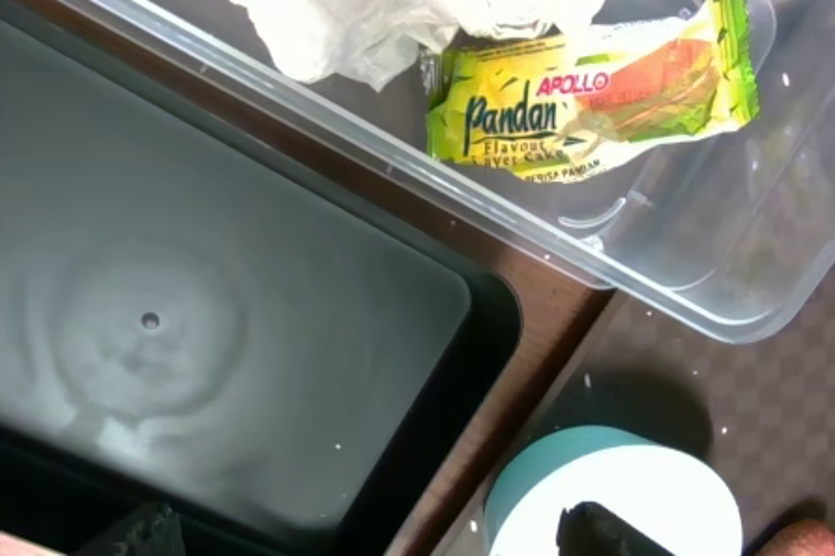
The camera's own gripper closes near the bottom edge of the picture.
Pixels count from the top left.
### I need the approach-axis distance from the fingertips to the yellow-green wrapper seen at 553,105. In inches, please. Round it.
8 in

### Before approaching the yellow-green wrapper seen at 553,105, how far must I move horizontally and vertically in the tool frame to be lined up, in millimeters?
right by 76 mm, up by 41 mm

